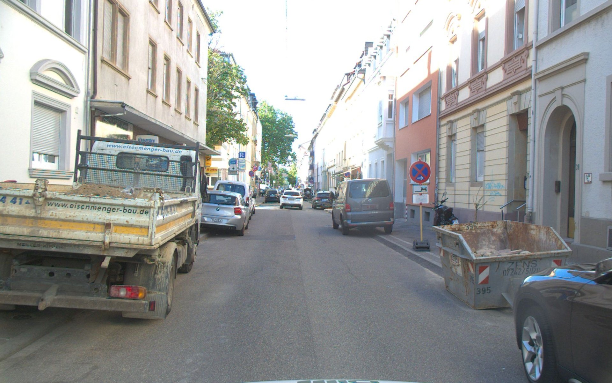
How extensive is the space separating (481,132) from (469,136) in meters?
0.56

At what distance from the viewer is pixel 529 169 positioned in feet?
43.0

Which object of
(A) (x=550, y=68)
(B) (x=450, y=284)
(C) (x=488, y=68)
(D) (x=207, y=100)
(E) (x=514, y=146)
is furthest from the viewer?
(D) (x=207, y=100)

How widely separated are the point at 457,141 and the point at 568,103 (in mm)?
7268

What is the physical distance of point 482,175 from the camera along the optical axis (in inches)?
661

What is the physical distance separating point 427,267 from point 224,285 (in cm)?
486

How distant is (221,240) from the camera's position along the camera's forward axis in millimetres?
16180

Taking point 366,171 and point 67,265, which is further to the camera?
point 366,171

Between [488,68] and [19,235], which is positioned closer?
[19,235]

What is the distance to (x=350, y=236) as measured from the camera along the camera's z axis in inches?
721

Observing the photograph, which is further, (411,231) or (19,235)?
(411,231)

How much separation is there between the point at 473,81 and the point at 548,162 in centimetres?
548

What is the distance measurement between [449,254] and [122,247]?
5.61 meters

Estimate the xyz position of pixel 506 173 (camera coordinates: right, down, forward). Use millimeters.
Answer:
(5480, -386, 14409)

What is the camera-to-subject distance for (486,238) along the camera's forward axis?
9.02 metres

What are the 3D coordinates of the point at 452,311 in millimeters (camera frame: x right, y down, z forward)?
(1931, 1597, 7044)

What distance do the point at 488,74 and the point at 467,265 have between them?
32.7 ft

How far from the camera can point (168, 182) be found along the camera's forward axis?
9148mm

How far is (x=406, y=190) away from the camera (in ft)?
93.2

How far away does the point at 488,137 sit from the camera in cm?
1577

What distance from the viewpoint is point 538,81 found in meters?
12.7

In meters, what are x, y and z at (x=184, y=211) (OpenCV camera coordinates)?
(-1.63, 0.29, 6.64)

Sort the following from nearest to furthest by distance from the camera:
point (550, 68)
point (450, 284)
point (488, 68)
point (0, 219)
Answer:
point (0, 219) < point (450, 284) < point (550, 68) < point (488, 68)
